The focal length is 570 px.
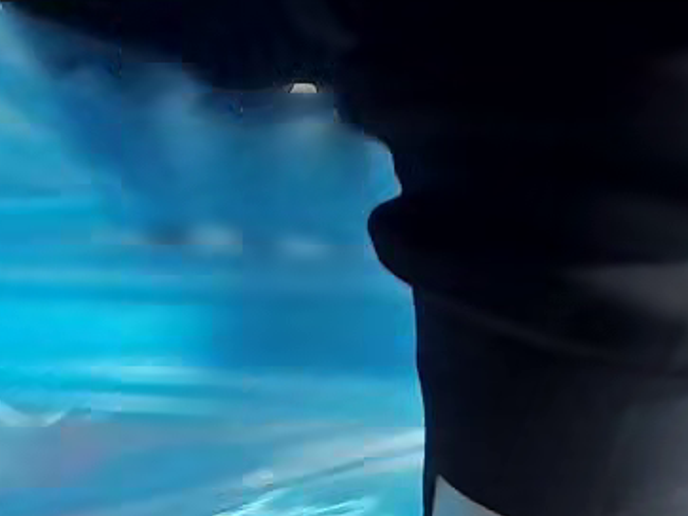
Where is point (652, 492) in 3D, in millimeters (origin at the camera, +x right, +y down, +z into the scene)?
(54, 41, 93)

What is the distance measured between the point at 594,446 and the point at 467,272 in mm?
38

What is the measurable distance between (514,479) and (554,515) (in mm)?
12

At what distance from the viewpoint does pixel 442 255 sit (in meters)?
0.074

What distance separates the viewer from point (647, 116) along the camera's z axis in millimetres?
64

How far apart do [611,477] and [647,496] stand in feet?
0.036

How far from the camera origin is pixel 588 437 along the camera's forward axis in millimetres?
82

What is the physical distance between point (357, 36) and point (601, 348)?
65 millimetres

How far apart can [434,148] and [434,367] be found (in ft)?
0.096

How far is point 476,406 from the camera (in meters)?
0.078

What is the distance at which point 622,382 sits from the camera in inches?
2.87

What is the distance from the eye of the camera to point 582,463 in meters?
0.085

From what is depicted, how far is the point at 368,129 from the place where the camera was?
8.7cm

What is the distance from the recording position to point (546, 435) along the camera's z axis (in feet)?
0.264

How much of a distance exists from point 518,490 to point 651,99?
62 mm

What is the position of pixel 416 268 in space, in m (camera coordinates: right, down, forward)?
(0.010, 0.002, 0.079)

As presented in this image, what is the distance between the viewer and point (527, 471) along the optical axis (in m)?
0.087

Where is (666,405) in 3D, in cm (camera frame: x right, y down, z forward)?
(4.8, 2.2, 8.1)
